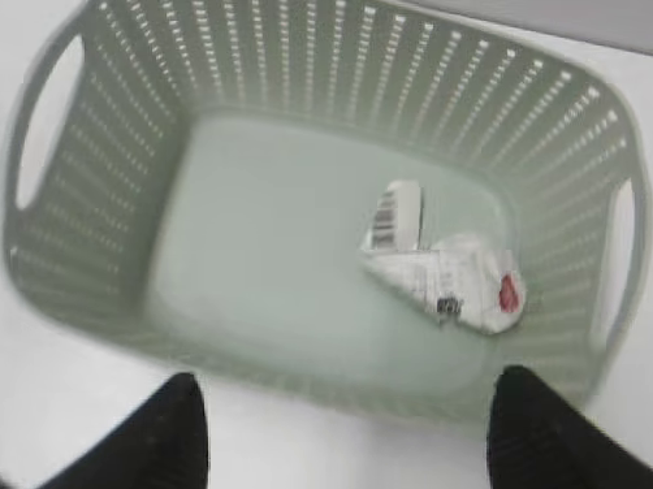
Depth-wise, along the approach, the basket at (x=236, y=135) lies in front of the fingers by 206 mm.
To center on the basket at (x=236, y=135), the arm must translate left.
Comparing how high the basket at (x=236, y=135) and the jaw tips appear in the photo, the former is higher.
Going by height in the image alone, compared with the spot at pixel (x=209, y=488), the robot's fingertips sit higher.
